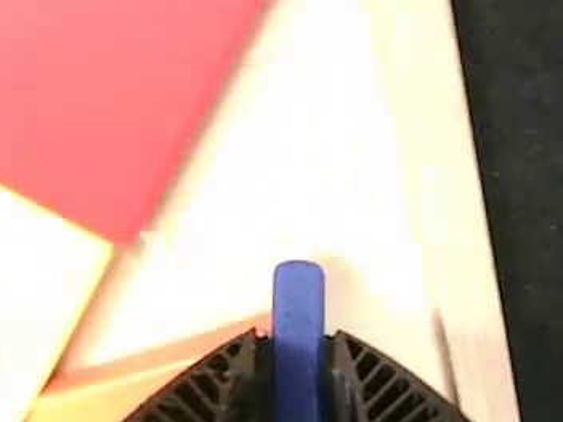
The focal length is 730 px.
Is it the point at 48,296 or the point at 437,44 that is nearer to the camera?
the point at 437,44

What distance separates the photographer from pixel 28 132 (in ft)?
0.403

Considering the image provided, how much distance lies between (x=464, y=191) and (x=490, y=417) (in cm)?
5.0

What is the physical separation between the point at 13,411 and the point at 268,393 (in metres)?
0.058

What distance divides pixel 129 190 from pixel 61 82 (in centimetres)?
2.0

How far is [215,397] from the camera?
0.369 feet

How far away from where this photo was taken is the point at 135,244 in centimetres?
13.5

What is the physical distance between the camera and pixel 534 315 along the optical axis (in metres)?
0.138

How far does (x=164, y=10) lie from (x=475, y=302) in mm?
76

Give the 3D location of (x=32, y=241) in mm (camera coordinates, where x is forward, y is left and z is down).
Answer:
(134, 44, 6)

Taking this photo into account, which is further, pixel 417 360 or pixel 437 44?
pixel 417 360

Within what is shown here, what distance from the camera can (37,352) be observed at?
0.143 metres

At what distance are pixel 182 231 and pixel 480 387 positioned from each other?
67 millimetres

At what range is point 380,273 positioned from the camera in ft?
0.444

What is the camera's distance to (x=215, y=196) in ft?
0.429

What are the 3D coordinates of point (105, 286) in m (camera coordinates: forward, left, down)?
(0.138, 0.033, 0.014)

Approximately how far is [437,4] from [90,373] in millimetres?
93

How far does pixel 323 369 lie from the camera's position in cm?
12.5

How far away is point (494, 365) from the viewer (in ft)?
0.462

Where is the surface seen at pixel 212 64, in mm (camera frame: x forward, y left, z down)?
(118, 11, -23)
